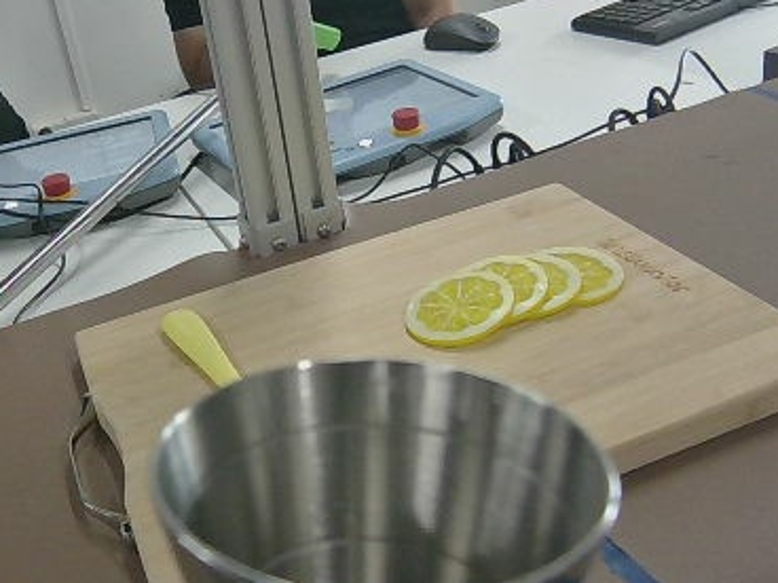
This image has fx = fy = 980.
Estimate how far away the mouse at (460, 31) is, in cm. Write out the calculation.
Actual size ≈ 9.5 cm
Endpoints: (425, 31), (497, 31)
Size in pixels = 497 − 425 = 72 px
Distance from the camera = focal length × actual size ÷ size in pixels = 980 × 9.5 ÷ 72 = 129.3 cm
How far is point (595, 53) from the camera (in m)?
1.224
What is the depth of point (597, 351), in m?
0.479
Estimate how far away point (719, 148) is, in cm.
69.6
